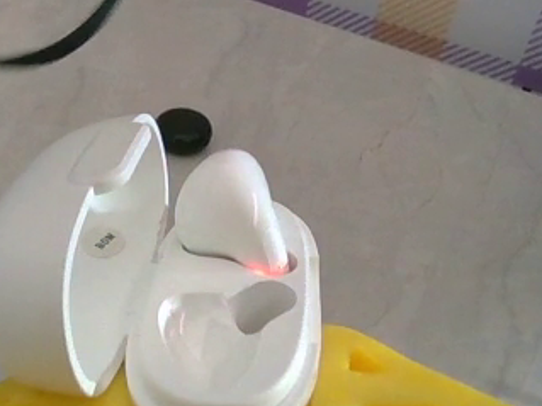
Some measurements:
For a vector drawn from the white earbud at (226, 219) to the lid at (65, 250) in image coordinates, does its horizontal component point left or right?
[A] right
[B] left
B
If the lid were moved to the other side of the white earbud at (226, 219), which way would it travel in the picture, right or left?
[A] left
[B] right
B
